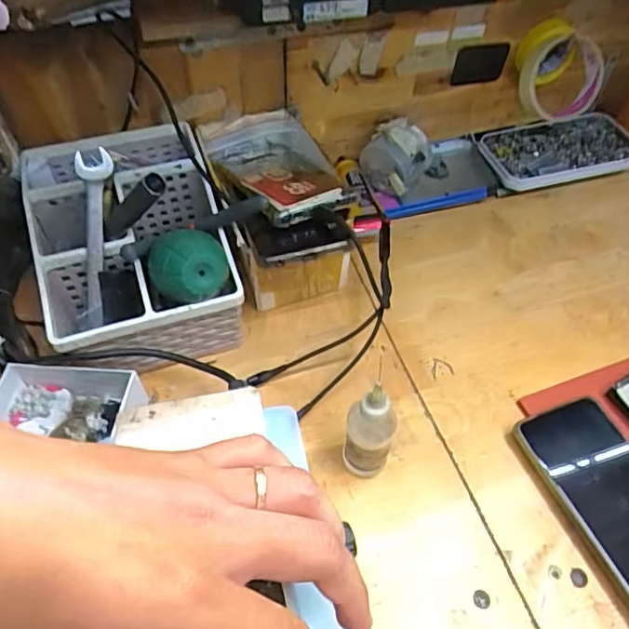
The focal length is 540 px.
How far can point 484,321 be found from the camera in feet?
1.64

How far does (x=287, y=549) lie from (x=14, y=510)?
9.2cm

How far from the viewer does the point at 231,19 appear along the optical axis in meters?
0.43

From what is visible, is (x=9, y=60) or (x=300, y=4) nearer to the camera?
(x=300, y=4)

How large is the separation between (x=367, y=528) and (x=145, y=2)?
0.43m

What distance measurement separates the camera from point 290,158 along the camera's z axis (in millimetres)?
529

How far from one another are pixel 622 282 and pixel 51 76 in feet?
1.81

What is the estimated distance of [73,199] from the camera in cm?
46.9

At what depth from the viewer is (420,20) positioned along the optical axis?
0.48m

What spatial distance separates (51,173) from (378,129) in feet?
1.06

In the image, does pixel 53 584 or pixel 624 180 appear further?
pixel 624 180

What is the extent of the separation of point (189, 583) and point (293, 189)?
34.8cm

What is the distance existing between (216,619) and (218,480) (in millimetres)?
51

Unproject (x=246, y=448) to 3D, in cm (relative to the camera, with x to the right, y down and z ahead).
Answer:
(-2.9, 5.7, 22.9)

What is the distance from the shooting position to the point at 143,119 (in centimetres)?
50.1

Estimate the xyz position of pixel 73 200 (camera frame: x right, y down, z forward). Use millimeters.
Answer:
(-211, -99, 469)

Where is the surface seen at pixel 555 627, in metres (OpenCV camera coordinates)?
(0.156, 0.204, 0.350)

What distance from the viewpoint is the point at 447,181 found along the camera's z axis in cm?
59.2

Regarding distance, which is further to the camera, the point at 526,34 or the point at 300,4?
the point at 526,34

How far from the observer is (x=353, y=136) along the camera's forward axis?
58.0 centimetres

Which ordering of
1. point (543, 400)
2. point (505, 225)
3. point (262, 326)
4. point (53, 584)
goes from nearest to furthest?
point (53, 584), point (543, 400), point (262, 326), point (505, 225)

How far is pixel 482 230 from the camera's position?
1.849 ft

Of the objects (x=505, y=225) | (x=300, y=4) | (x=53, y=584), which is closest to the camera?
(x=53, y=584)
